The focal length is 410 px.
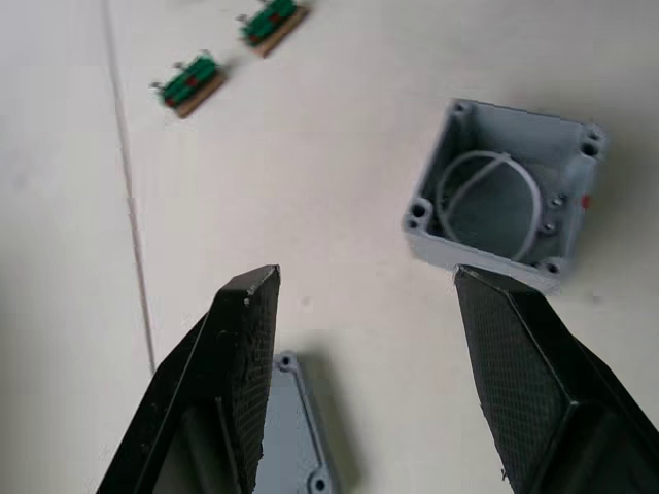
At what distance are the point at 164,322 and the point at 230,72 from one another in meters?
0.18

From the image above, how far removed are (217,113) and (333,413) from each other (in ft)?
0.71

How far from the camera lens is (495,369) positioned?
0.08 metres

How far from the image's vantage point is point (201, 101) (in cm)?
29.6

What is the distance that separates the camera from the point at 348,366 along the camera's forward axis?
8.33 inches

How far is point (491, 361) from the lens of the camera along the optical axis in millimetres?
80

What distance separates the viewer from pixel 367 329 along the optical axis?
0.22 metres

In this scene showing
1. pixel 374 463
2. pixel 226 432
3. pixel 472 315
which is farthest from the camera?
pixel 374 463

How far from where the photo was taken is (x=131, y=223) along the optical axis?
10.93 inches

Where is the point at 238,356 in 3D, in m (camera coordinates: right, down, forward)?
(-0.014, 0.018, 0.065)

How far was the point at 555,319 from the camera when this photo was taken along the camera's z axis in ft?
0.22

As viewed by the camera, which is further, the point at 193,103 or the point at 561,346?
the point at 193,103

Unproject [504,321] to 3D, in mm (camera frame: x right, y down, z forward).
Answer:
(32, 14, 74)

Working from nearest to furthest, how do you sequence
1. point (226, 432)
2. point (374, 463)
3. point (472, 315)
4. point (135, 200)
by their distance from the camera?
point (226, 432) < point (472, 315) < point (374, 463) < point (135, 200)

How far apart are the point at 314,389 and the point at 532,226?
0.14 m

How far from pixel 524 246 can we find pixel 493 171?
44 millimetres

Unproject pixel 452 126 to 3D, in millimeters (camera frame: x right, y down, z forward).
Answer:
(60, -57, 194)

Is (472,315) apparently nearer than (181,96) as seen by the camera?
Yes

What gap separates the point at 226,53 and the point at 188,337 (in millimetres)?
293

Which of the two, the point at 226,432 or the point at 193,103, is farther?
the point at 193,103

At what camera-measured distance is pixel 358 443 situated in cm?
19.6

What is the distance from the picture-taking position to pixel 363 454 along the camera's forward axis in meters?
0.19

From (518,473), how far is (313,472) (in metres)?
0.15
